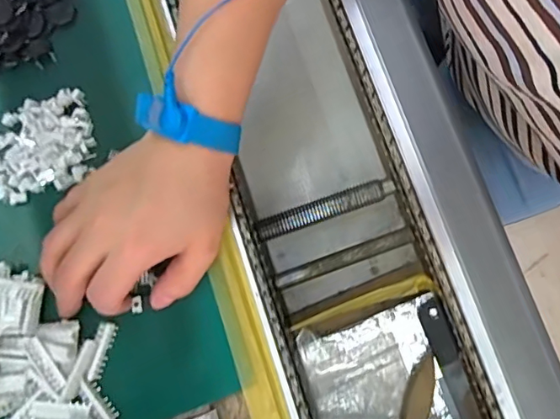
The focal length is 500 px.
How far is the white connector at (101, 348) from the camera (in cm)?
32.1
